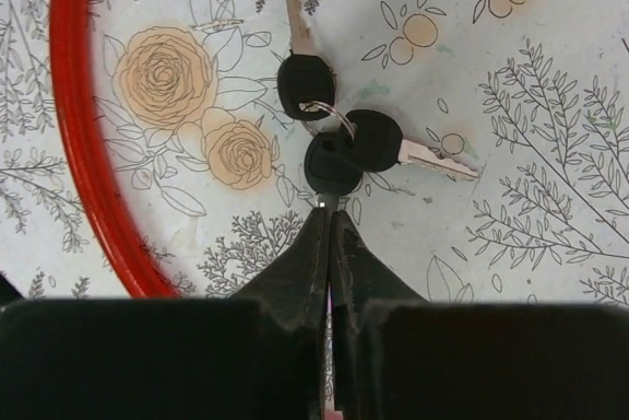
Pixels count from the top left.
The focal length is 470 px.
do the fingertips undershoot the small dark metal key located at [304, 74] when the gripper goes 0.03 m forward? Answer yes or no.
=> Yes.
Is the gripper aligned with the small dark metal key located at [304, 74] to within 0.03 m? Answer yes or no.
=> Yes.
